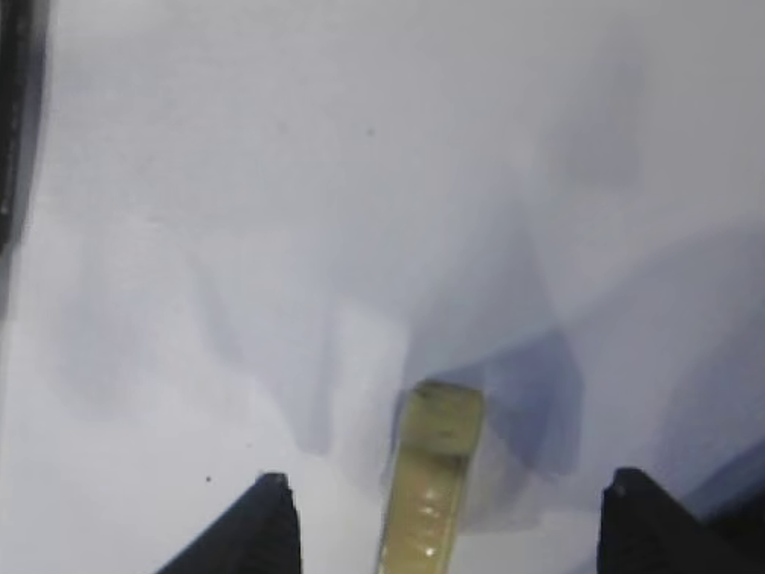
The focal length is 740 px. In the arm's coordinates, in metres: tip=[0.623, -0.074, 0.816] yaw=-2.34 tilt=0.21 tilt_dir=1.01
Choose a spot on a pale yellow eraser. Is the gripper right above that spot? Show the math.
Pale yellow eraser: at (428, 518)
Where the gripper would land: (445, 492)
Gap right in the image ≈ -0.002 m
Gap up in the image ≈ -0.001 m
Image right, in the arm's axes = (cos(yaw), sin(yaw)) = (cos(-2.34), sin(-2.34)) = (-0.696, -0.718)
Image up, in the arm's axes = (-sin(yaw), cos(yaw)) = (0.718, -0.696)
Move = gap right × image right + gap up × image up = -0.002 × (-0.696, -0.718) + (-0.001) × (0.718, -0.696) = (0.001, 0.002) m
New position = tip + move = (0.623, -0.074) + (0.001, 0.002) = (0.624, -0.072) m
Distance to move = √(0.001² + 0.002²) = 0.002 m
Lined up (within 0.02 m)? 0.002 < 0.02, so yes
